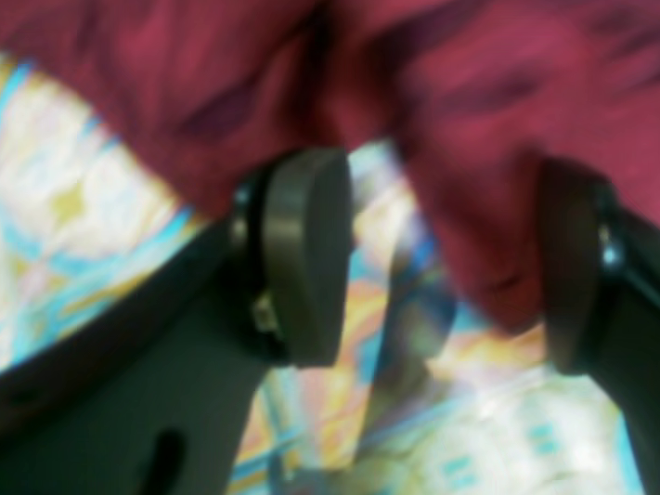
Is pixel [507, 348] more in the foreground than pixel [0, 301]? Yes or no?
yes
Is pixel [277, 83] further away from the camera than pixel [582, 367]? Yes or no?
yes
Depth check: which is nearer the camera, pixel [287, 197] or pixel [97, 450]?
Should be pixel [97, 450].
Camera-to-pixel [58, 209] range? Measure in centimeters.
21.3cm, roughly.
Please compute the straight-line distance between pixel [582, 367] and pixel [97, 450]. Measure in centimeters.
Estimated: 7.5cm.
